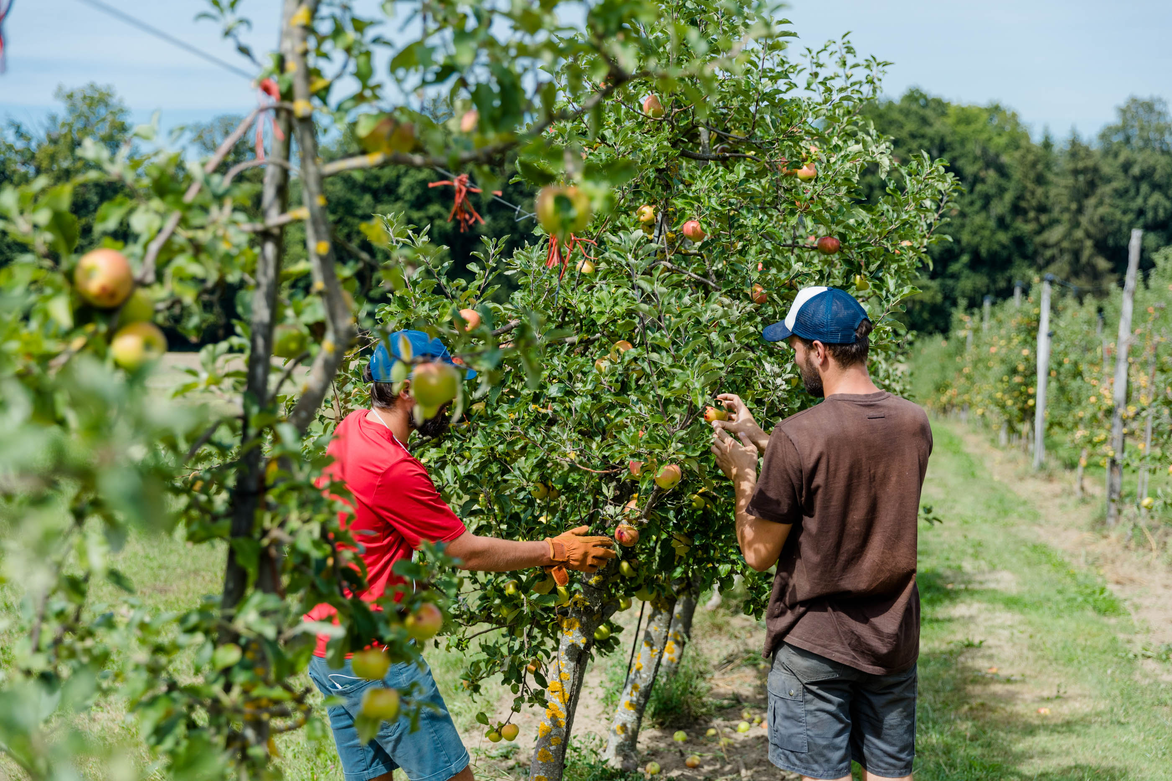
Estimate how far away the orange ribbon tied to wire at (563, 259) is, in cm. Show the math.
Edge pixels: (596, 242), (559, 279)
Actual size ~ 16.7 cm
Size in the image = sqrt((596 - 559)**2 + (279 - 242)**2) = 52 px
Focal length ~ 870 px
Distance from the camera = focal length * actual size / size in the image = 870 * 16.7 / 52 = 279.4 cm
